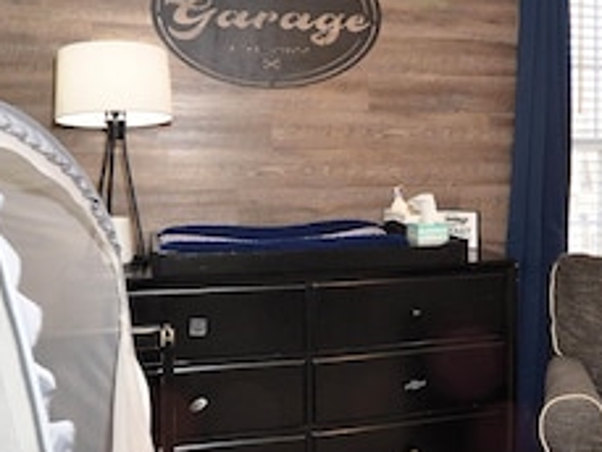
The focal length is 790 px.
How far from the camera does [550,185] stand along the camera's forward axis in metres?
3.40

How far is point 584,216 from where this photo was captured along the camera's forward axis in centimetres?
366

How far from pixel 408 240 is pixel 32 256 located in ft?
5.00

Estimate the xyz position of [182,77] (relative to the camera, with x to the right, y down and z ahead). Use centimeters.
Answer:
(-46, -60, 321)

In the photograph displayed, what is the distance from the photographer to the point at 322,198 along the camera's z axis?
3.38 m

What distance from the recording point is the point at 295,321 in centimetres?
285

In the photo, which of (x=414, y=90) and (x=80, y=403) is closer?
(x=80, y=403)

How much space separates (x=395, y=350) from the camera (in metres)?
2.94

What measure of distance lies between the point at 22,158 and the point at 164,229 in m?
1.70

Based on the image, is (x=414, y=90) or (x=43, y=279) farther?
(x=414, y=90)

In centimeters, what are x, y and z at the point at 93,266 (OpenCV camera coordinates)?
(-49, 9, 201)

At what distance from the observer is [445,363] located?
2.98m

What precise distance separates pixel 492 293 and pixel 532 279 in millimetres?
468

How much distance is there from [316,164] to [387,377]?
3.12 ft

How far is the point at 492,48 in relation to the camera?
347 cm

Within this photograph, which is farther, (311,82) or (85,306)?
(311,82)

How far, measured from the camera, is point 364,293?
290 cm

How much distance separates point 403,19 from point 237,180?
100cm

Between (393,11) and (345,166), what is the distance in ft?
2.32

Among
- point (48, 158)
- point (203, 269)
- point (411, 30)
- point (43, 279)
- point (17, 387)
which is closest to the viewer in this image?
point (17, 387)

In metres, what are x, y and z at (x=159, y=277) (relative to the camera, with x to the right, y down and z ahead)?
(-0.47, 0.17, 2.78)

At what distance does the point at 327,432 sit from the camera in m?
2.92

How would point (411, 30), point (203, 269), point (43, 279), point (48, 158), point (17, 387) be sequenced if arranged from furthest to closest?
point (411, 30) → point (203, 269) → point (43, 279) → point (48, 158) → point (17, 387)
